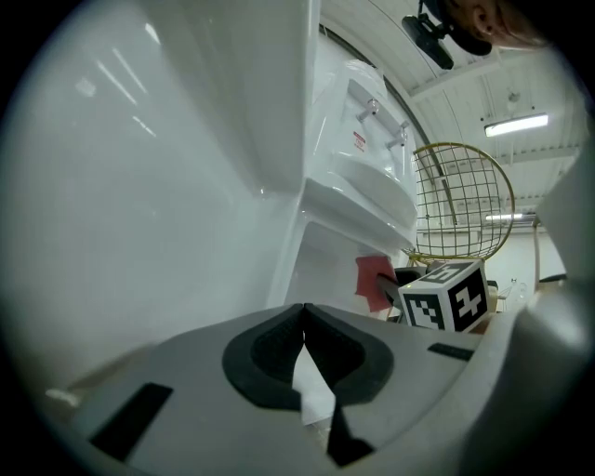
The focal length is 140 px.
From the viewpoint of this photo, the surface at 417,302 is 12.1 cm away.
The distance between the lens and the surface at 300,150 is 8.6 cm.
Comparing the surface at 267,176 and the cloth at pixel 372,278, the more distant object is the cloth at pixel 372,278.
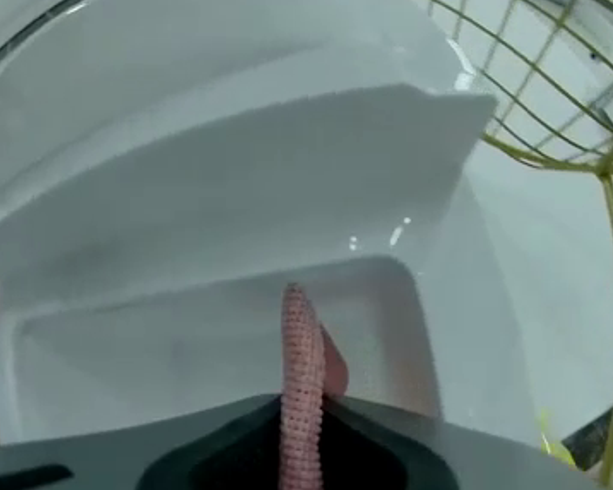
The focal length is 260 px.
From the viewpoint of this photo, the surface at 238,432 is 6.5 cm away.
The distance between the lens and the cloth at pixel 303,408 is 7.7 cm.
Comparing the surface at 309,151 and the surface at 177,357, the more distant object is the surface at 177,357.
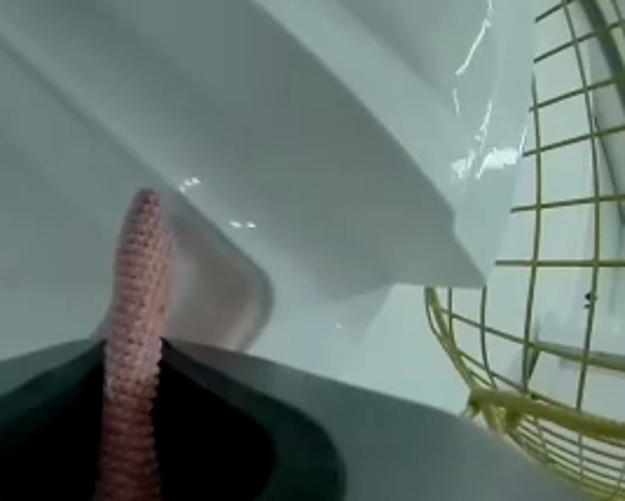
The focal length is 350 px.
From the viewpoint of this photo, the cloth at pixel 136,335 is 8.3 cm away.
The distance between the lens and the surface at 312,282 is 12.5 cm.
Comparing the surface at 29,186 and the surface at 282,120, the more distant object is the surface at 29,186.
